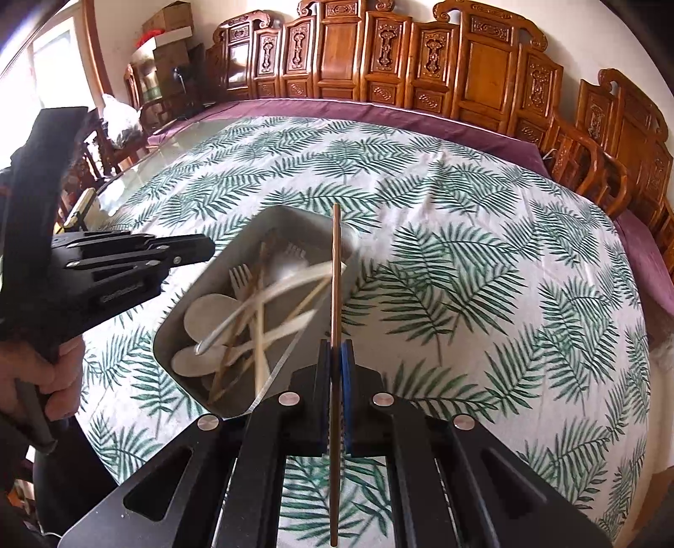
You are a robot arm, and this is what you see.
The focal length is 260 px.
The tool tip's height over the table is 10.0 cm.
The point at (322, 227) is 4.2 cm above the table.
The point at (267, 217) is 4.7 cm above the table.
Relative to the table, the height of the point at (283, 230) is 2.7 cm.
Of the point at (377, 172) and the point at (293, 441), the point at (293, 441) is higher.
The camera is 22.7 cm above the table.
